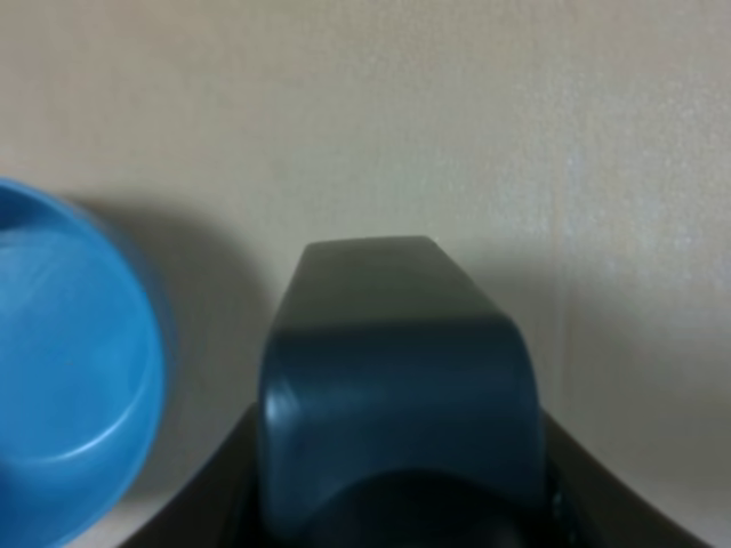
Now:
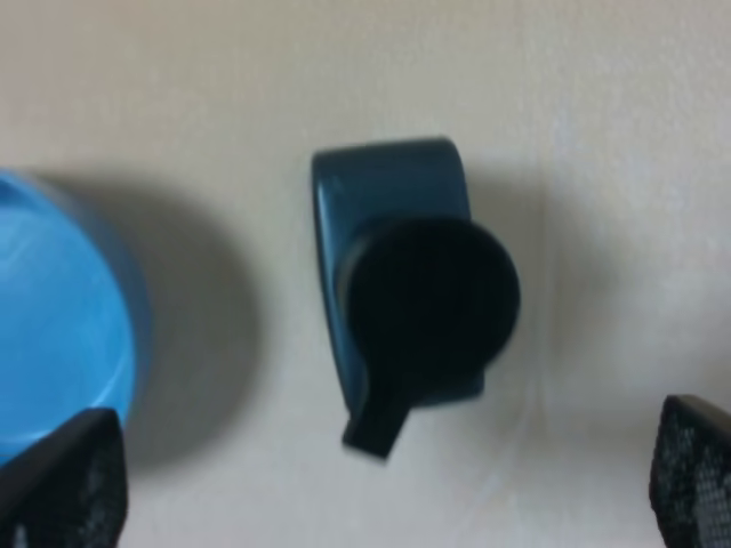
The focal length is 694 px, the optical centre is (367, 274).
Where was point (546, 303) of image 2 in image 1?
[558, 334]
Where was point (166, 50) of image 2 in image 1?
[201, 85]
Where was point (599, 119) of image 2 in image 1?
[610, 159]
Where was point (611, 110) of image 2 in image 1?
[622, 151]
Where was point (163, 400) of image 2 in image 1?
[185, 420]
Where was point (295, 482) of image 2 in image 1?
hidden
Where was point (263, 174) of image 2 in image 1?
[289, 203]
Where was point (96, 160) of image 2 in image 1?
[130, 187]
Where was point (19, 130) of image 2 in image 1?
[58, 157]
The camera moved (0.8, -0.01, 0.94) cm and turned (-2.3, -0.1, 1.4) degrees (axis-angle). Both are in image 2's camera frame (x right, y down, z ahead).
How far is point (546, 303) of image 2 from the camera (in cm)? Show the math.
Same point in image 1: (558, 334)
Lens distortion: small
With the camera's turn undone = (558, 334) rotated by (2.3, 0.1, -1.4) degrees = (560, 301)
Parallax in x = 560 - 546 = 14 px
Pixels from centre = 560 - 367 = 193 px
Depth = (focal length * move right - pixels from centre * move ahead) / parallax = (694 * 0.8 - 193 * 0.94) / 14 = (555.2 - 181.42) / 14 = 373.78 / 14 = 26.7 cm
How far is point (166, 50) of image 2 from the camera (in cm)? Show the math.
Same point in image 1: (201, 85)
Lens distortion: small
With the camera's turn undone = (201, 85) rotated by (2.3, 0.1, -1.4) degrees = (195, 59)
Parallax in x = 195 - 166 = 29 px
Pixels from centre = 195 - 367 = -172 px
Depth = (focal length * move right - pixels from centre * move ahead) / parallax = (694 * 0.8 - (-172) * 0.94) / 29 = (555.2 - (-161.68)) / 29 = 716.88 / 29 = 24.7 cm
